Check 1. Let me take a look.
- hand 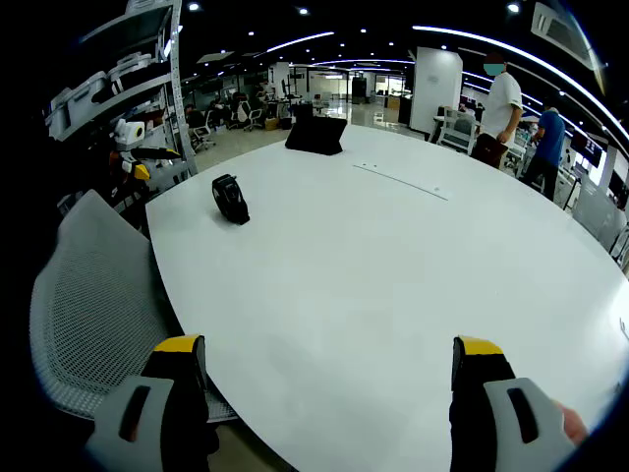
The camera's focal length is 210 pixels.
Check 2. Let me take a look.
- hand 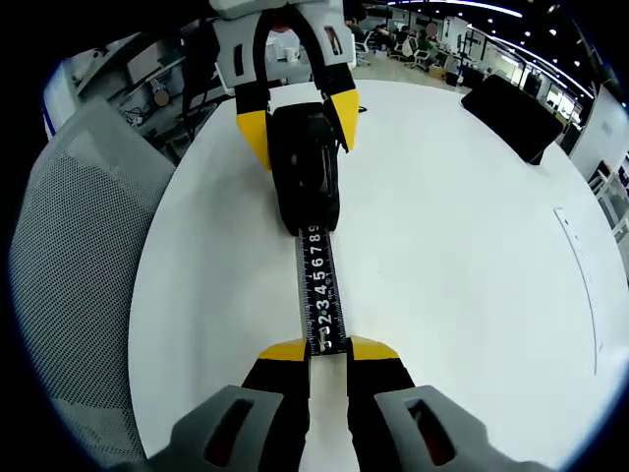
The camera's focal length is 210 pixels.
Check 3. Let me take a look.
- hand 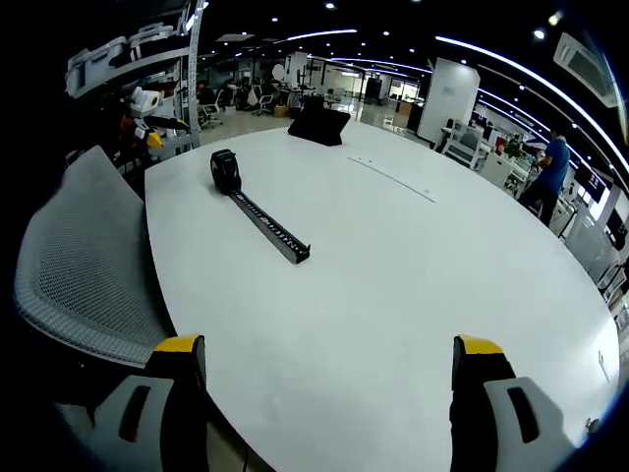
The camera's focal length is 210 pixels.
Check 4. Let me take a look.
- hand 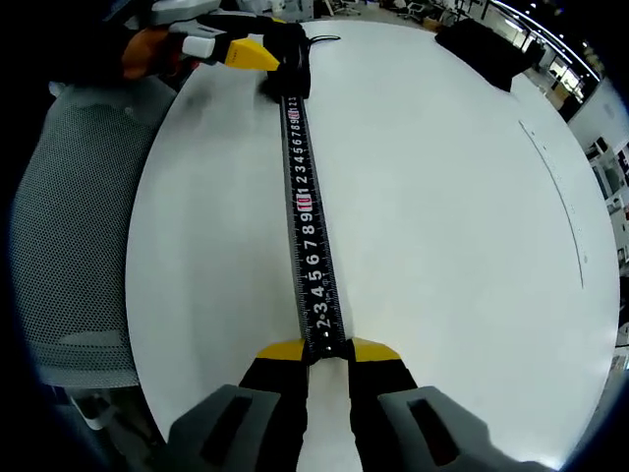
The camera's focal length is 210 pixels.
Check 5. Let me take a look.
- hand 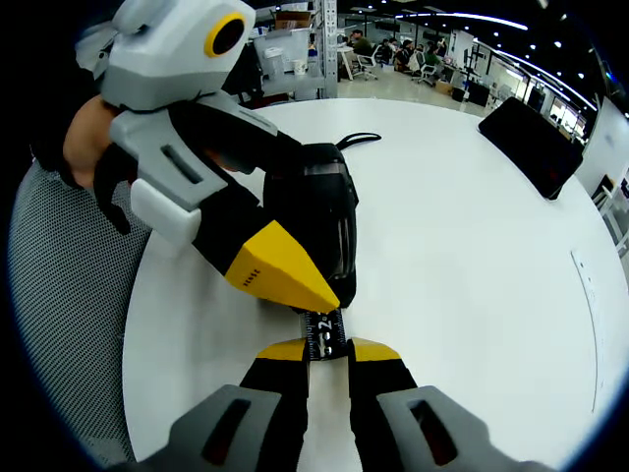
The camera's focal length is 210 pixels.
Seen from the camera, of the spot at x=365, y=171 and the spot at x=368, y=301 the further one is the spot at x=365, y=171.
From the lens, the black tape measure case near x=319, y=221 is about 3.4 inches away.
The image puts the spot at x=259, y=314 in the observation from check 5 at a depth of 5.3 inches.
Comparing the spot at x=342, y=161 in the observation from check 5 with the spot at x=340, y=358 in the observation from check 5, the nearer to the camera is the spot at x=342, y=161 in the observation from check 5.
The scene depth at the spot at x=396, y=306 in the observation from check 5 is 5.3 inches.
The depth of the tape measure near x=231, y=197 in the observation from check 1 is 14.6 inches.
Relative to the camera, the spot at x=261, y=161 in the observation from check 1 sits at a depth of 26.3 inches.
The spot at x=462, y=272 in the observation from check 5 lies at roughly 5.6 inches from the camera.
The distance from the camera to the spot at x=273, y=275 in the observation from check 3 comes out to 10.9 inches.
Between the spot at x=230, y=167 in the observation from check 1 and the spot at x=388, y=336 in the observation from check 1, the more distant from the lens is the spot at x=230, y=167 in the observation from check 1.
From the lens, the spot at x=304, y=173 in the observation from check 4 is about 5.7 inches away.
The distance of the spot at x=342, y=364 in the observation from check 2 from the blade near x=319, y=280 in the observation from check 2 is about 2.3 inches.
